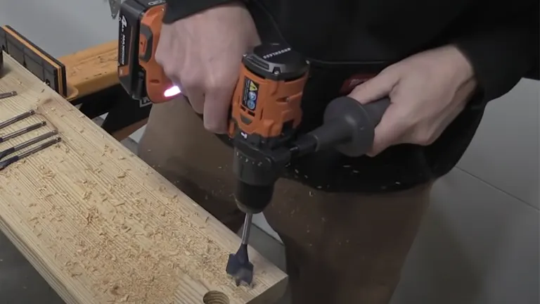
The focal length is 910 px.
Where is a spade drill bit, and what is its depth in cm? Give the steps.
Position in the image: (242, 257)
Opposite edges: (238, 285), (247, 212)
Size in pixels = √((247 - 238)² + (285 - 212)²) = 74 px
Physical size ≈ 9.6 cm
Depth = focal length × physical size / size in pixels = 910 × 9.6 / 74 = 118.1 cm
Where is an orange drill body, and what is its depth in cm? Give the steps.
Position in the image: (266, 105)
Opposite edges: (231, 111), (301, 99)
Size in pixels = √((301 - 231)² + (111 - 99)²) = 71 px
Physical size ≈ 8.4 cm
Depth = focal length × physical size / size in pixels = 910 × 8.4 / 71 = 107.7 cm
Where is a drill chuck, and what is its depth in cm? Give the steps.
Position in the image: (253, 197)
Opposite edges: (235, 197), (271, 196)
Size in pixels = √((271 - 235)² + (197 - 196)²) = 36 px
Physical size ≈ 4.5 cm
Depth = focal length × physical size / size in pixels = 910 × 4.5 / 36 = 113.8 cm
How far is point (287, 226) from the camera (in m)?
1.426
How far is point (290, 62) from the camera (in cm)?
105.9
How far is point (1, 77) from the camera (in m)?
1.542
